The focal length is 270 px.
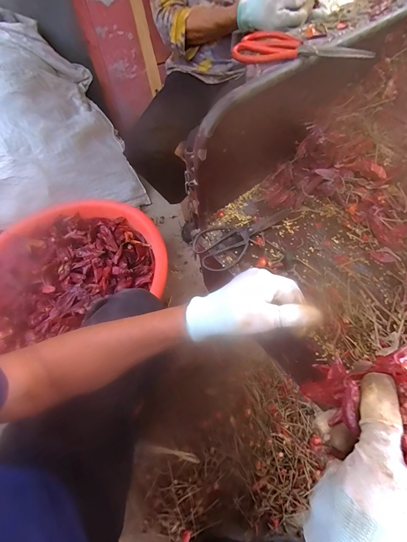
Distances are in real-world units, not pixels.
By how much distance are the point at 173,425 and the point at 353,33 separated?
2.901 feet

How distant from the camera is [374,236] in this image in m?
0.489

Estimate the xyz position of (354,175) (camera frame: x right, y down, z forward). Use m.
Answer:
(0.287, -0.182, 0.504)

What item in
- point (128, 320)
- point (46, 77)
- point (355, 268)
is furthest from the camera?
point (46, 77)

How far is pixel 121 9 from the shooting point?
85.5 cm

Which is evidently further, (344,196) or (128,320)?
(344,196)

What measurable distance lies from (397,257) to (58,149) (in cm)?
101.9

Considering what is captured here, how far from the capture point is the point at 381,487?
6.43 inches

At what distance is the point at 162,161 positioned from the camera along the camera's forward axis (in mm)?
727

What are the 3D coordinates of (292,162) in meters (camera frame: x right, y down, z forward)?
(0.194, -0.237, 0.576)

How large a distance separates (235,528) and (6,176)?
114.1cm

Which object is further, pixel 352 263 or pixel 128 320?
pixel 352 263

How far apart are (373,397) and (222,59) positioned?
0.816 metres

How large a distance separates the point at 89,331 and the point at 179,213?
825 millimetres

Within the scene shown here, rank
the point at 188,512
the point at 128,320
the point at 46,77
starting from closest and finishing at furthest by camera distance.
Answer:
the point at 128,320 < the point at 188,512 < the point at 46,77

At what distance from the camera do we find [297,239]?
0.502 meters

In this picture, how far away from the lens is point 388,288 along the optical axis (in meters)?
0.439

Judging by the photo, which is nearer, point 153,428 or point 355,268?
point 355,268

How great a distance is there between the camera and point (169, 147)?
71.1cm

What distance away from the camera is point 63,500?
12.10 inches

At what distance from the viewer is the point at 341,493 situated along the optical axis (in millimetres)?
179

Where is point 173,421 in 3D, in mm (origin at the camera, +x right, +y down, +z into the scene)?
(-75, 383, 674)

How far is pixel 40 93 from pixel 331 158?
91.7 cm
